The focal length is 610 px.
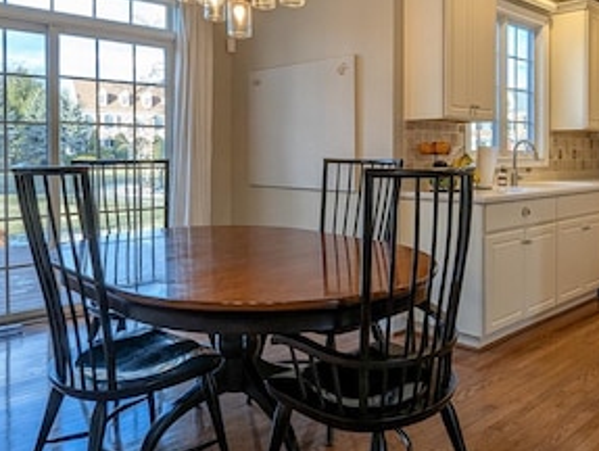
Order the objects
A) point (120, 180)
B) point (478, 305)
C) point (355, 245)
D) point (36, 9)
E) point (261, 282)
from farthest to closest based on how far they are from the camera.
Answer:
point (120, 180), point (36, 9), point (478, 305), point (355, 245), point (261, 282)

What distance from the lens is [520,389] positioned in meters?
2.92

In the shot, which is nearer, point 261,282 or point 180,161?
point 261,282

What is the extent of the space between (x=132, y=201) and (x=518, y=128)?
10.6ft

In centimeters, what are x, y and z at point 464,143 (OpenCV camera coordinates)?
(121, -61, 434)

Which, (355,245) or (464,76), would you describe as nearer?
(355,245)

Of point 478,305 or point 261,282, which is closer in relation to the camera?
point 261,282

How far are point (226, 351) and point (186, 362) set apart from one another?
0.39 m

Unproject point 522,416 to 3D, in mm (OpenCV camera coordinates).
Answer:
(980, 825, 2628)

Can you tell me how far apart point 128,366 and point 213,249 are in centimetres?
60

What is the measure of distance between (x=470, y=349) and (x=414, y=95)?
161 cm

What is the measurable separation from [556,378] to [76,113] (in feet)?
11.3

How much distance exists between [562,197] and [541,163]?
48.3 inches

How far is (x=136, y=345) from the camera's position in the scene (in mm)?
2266

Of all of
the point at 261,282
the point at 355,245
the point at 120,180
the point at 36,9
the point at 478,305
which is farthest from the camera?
the point at 120,180

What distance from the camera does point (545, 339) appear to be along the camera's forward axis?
3670mm

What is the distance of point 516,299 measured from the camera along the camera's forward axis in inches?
144

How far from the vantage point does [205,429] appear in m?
2.65

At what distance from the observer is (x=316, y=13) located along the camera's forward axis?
4.29 m

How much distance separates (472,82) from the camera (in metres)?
3.92

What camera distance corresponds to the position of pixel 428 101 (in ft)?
12.4

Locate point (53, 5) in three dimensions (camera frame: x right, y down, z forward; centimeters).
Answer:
(-159, -146, 415)

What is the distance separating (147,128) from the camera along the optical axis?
4.67 meters
